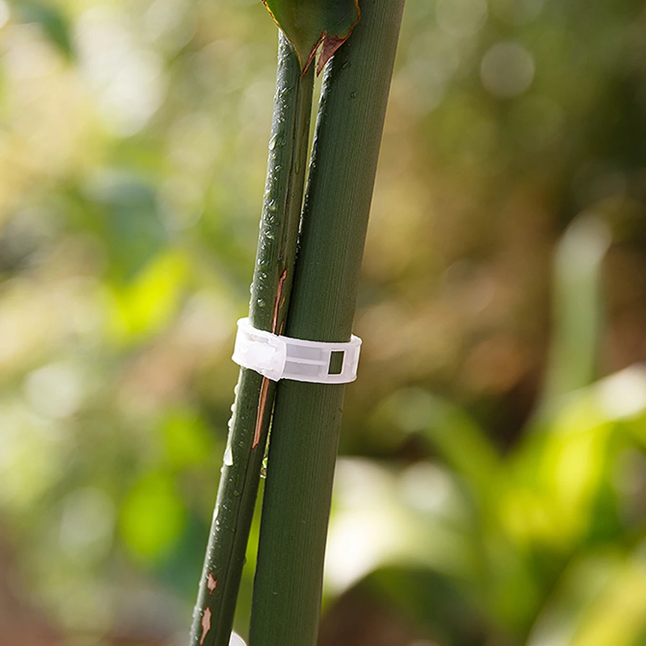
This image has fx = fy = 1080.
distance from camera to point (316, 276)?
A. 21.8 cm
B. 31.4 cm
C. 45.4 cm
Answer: A.
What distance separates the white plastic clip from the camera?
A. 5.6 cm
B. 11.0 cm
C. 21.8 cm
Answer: C.
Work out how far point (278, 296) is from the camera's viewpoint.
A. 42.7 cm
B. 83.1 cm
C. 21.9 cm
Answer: C.
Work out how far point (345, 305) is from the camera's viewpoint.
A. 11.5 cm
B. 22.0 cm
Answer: B.
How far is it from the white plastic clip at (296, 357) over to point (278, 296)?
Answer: 1.3 cm
